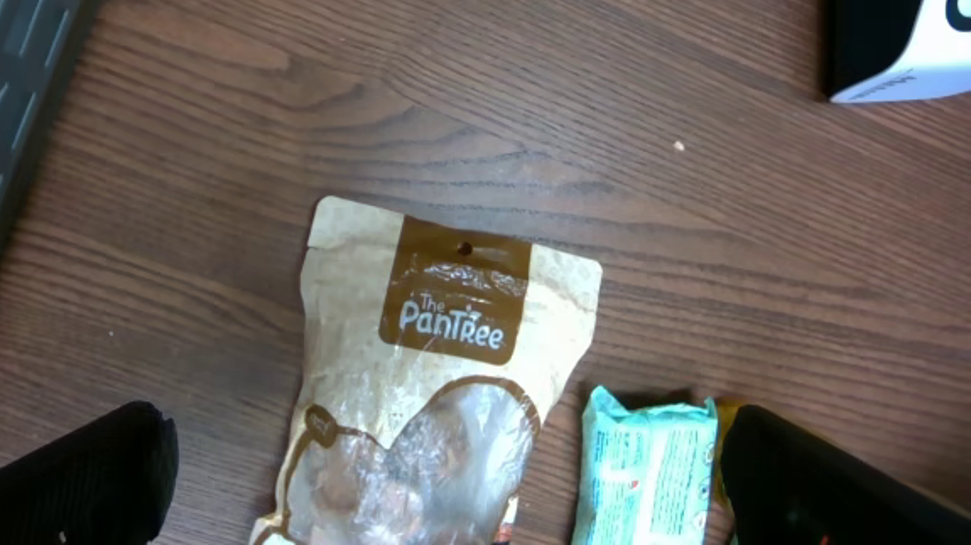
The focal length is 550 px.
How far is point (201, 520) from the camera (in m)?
0.291
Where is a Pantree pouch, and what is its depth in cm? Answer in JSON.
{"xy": [451, 311], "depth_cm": 27.0}
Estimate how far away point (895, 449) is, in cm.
34.3
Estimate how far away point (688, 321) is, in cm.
31.9
